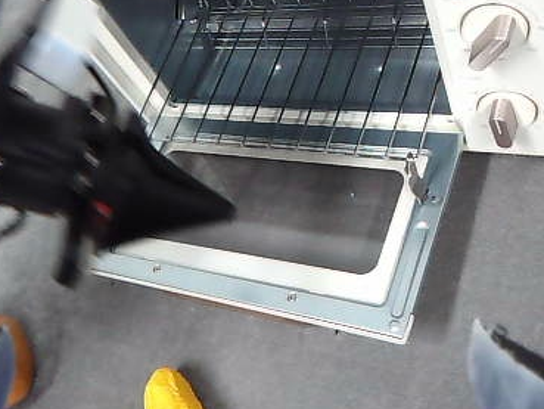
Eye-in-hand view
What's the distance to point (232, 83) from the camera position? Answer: Roughly 615 millimeters.
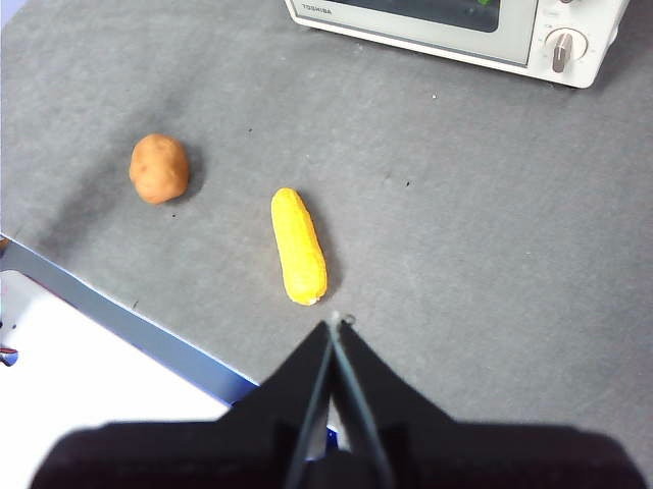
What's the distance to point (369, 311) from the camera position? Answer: Roughly 456 millimeters.
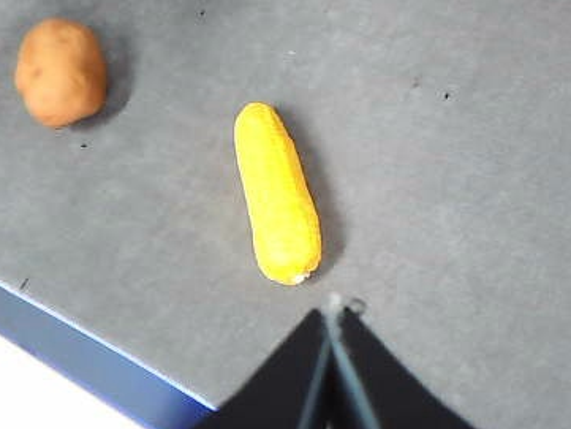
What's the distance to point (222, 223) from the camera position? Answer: Roughly 507 millimeters.
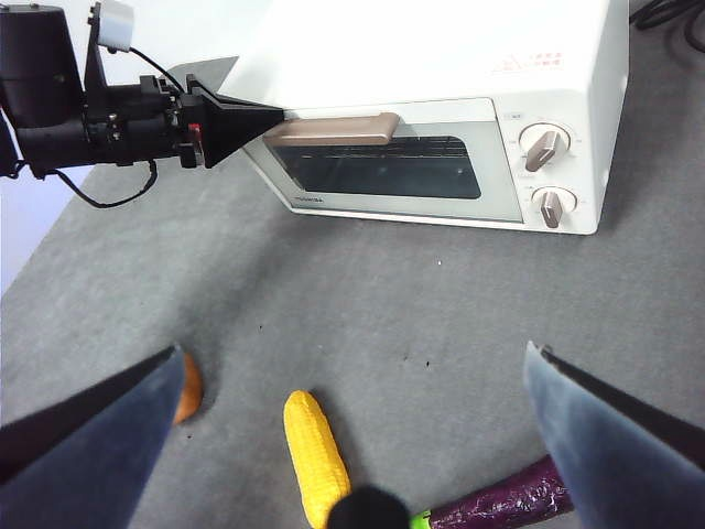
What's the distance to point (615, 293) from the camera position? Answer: Roughly 455 millimeters.
